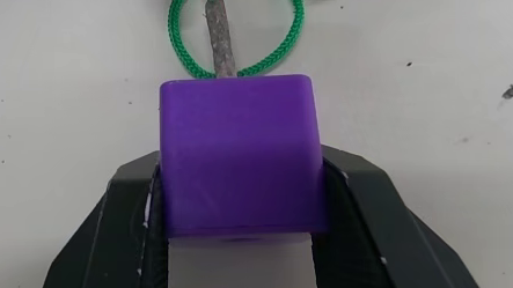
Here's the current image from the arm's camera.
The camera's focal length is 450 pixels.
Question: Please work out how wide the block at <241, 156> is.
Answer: Looks like 28 mm.

